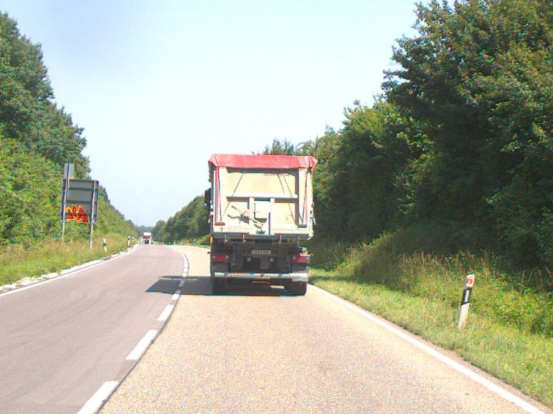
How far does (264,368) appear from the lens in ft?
41.8

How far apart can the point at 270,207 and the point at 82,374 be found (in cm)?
1489

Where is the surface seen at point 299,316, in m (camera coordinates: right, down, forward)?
(0.42, 1.93, 20.61)

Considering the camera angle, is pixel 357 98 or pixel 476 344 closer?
pixel 476 344

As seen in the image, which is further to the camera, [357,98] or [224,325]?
[357,98]

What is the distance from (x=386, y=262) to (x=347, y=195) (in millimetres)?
26467

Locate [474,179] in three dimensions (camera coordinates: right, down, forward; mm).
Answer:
(6008, -779, 33665)

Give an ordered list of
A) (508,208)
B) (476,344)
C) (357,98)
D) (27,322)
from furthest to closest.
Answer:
(357,98) → (508,208) → (27,322) → (476,344)

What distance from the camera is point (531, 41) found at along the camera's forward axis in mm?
32398

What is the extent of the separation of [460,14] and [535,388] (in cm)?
2415

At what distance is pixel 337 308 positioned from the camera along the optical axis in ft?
75.8

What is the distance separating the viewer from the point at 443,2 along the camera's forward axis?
34.9 m

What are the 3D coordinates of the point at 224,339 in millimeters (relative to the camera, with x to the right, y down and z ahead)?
(-747, 1833, 16111)

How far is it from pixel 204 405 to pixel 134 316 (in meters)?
10.00

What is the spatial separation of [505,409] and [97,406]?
363cm

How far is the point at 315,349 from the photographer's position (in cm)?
1498

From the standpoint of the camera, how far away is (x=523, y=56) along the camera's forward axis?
30.5 metres

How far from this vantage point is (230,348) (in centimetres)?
1487

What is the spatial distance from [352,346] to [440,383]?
379 cm

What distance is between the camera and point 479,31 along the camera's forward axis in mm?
31949

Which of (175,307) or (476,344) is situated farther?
(175,307)

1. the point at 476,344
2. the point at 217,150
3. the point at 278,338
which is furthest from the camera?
the point at 217,150

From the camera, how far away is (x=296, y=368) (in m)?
12.8
